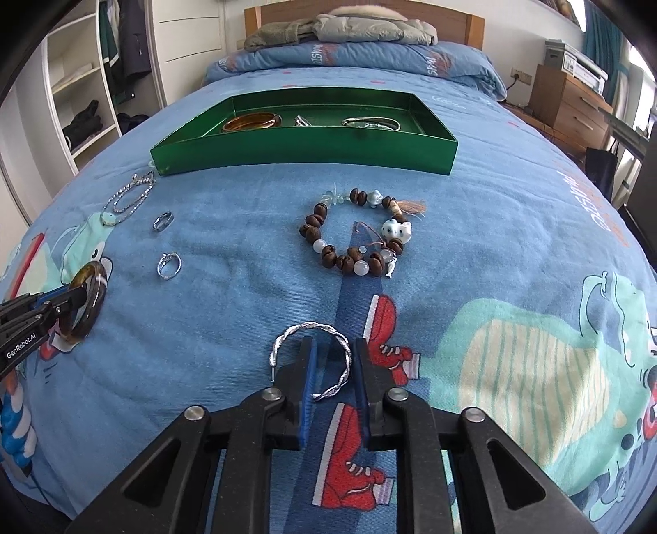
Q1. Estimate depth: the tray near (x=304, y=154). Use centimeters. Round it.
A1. 20 centimeters

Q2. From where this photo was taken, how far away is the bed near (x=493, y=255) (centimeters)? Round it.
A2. 14 centimeters

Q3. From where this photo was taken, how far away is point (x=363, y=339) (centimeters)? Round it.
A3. 11 centimeters

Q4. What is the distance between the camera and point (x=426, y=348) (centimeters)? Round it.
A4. 11 centimeters

